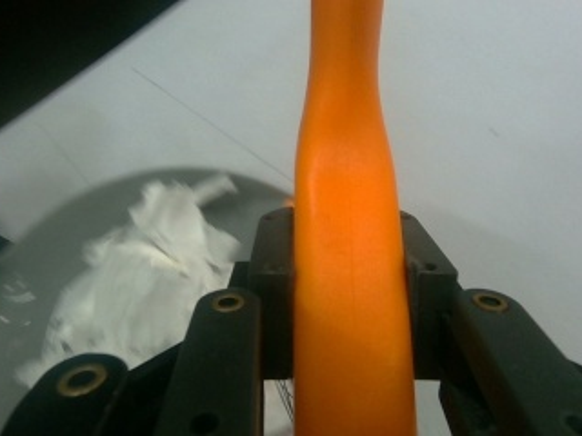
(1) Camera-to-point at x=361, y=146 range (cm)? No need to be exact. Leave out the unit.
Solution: 9
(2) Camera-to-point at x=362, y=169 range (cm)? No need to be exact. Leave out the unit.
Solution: 9
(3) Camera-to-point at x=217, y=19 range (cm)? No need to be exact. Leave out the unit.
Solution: 36
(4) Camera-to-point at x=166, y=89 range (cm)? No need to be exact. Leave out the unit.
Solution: 33
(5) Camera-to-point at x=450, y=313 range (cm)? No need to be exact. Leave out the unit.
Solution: 8
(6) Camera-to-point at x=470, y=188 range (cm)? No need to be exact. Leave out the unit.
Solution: 21
